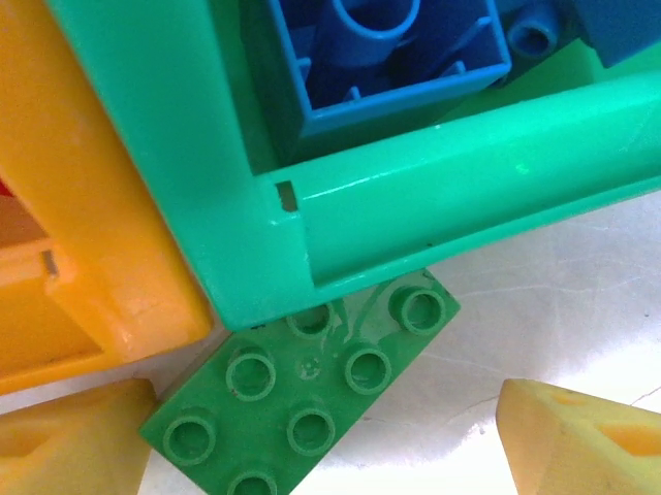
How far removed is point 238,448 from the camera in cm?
7.8

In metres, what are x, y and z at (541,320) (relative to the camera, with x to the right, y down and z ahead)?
(0.059, 0.020, 0.110)

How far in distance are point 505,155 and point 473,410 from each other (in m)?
0.074

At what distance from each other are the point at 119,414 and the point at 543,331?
0.105 metres

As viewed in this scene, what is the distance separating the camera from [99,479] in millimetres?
71

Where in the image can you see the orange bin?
[83, 206]

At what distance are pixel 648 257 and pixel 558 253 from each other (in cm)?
2.9

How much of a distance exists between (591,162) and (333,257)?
0.154 feet

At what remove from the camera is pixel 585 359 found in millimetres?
112

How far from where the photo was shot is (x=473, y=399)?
0.352 feet

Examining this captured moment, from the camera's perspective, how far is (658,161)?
2.84 inches

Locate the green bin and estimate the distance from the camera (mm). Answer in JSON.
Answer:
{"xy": [444, 165], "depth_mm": 59}

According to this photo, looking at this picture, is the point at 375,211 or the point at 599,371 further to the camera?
the point at 599,371

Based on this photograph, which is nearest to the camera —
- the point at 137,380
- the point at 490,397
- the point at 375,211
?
the point at 375,211

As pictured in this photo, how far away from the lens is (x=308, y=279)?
0.061 metres

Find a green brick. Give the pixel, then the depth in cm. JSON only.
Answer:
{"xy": [300, 397], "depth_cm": 7.9}

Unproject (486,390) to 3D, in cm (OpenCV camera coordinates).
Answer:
(4.3, 3.8, 10.8)

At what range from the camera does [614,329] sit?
0.113m

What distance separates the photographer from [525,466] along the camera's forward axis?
0.082 metres
